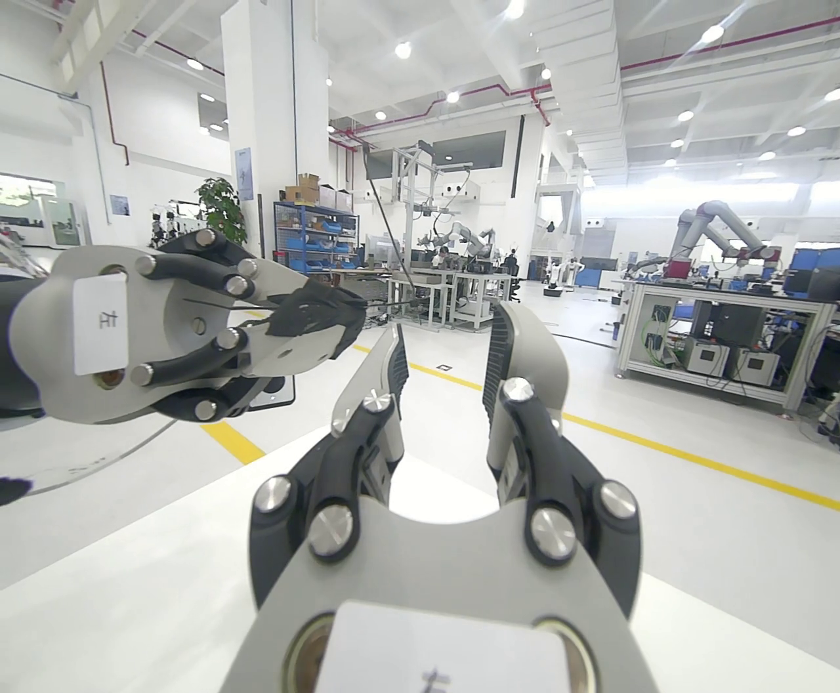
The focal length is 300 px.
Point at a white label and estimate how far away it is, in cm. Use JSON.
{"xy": [100, 299], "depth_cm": 11.9}
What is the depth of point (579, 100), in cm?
462.3
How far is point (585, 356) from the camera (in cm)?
343.7
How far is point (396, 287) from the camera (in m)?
4.553
